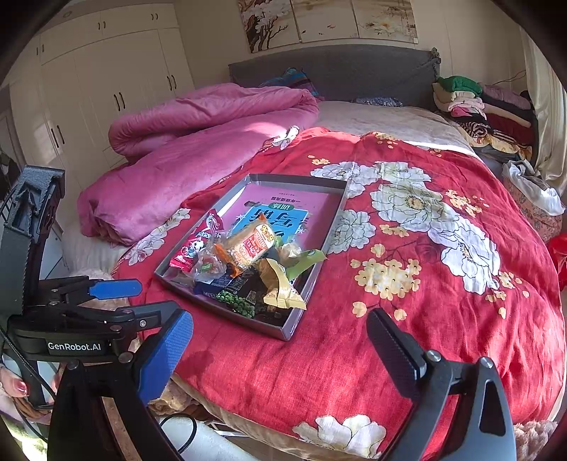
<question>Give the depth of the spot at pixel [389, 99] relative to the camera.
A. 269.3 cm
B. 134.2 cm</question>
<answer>B</answer>
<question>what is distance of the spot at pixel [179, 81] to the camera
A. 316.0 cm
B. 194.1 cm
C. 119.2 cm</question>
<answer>B</answer>
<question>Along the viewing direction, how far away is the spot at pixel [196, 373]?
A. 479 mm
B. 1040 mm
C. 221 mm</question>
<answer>C</answer>
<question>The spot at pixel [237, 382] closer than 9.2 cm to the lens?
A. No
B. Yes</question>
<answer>A</answer>
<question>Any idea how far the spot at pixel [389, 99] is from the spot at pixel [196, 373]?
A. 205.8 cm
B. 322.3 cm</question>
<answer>A</answer>
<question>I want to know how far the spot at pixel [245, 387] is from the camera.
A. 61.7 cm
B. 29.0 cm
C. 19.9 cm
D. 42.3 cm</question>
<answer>C</answer>
